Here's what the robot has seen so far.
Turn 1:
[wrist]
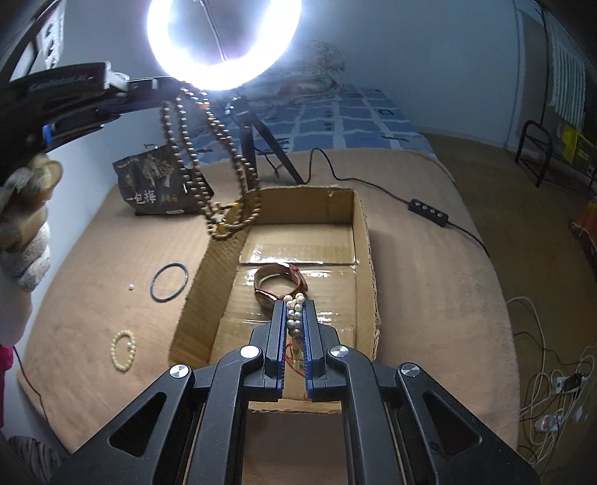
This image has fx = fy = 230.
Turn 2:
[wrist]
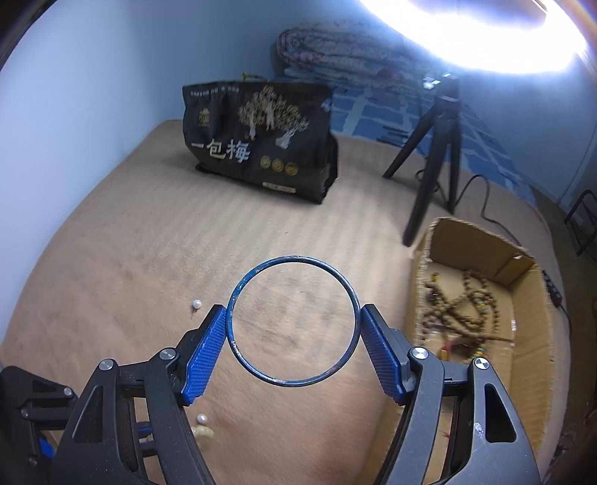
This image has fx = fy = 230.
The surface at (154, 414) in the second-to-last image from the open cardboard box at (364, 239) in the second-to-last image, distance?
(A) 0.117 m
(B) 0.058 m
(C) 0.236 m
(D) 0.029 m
C
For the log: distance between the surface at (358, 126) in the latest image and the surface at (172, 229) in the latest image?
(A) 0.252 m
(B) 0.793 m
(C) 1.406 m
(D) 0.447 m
D
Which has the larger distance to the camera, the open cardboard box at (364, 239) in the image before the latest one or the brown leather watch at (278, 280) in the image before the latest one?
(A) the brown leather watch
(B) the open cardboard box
A
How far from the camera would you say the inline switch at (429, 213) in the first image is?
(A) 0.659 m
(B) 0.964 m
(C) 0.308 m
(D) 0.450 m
C
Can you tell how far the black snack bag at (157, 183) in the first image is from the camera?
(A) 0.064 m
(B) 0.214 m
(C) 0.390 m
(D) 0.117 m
C
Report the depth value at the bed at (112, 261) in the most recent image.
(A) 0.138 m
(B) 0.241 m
B
